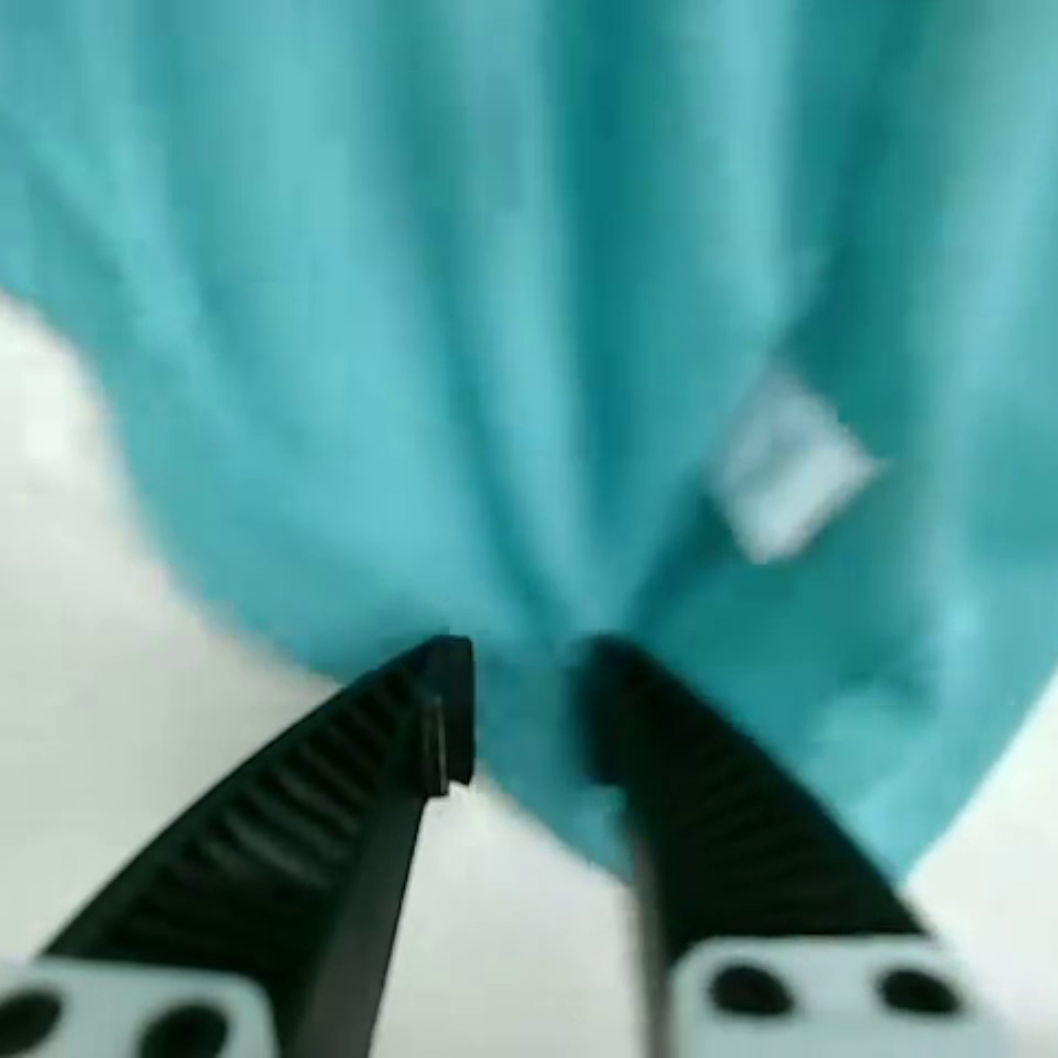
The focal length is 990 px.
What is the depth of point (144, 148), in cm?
11.7
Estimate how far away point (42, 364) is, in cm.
12.4
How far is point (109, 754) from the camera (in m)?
0.146
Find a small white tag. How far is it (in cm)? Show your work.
Location: (783, 474)
Edges: (724, 521), (834, 410)
Apparent span = sqrt((834 - 724)**2 + (521 - 410)**2) = 156 px
Physical span ~ 1.9 cm
Depth = focal length * physical span / apparent span = 990 * 1.9 / 156 = 12.1 cm
